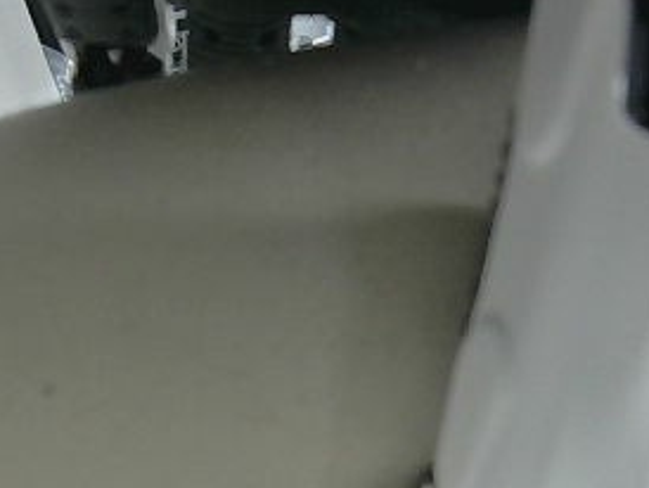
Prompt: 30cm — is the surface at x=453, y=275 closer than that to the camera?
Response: Yes

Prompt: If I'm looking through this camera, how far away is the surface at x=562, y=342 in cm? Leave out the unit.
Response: 10.3

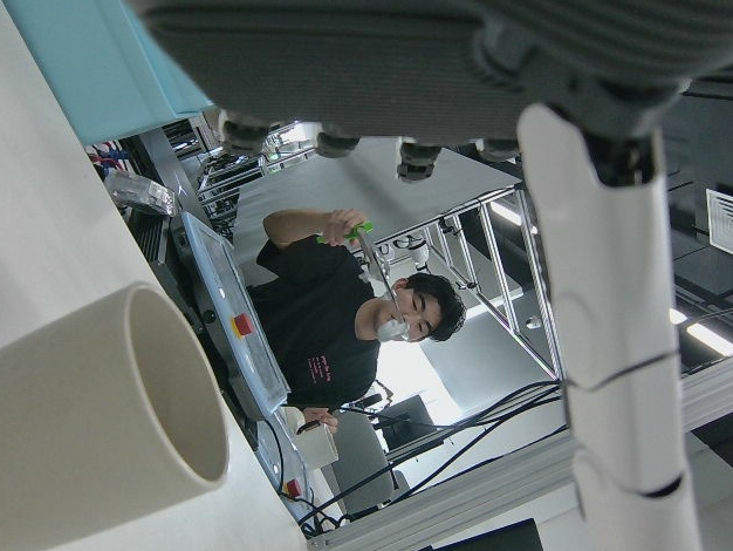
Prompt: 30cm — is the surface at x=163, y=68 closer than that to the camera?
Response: No

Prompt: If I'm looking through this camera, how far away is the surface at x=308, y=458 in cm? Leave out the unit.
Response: 118.7

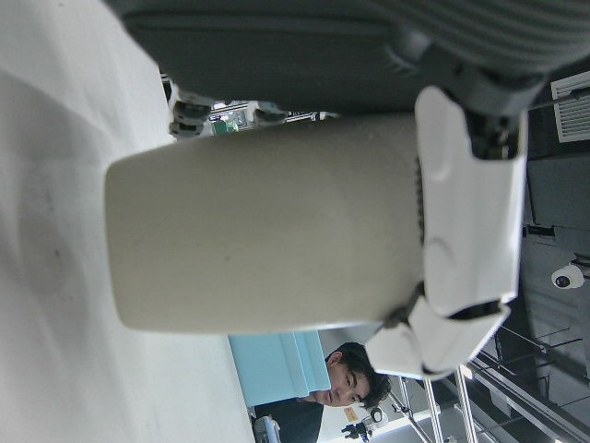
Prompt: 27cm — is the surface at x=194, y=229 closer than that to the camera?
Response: Yes

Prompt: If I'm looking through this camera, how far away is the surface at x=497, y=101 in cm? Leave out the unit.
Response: 7.7

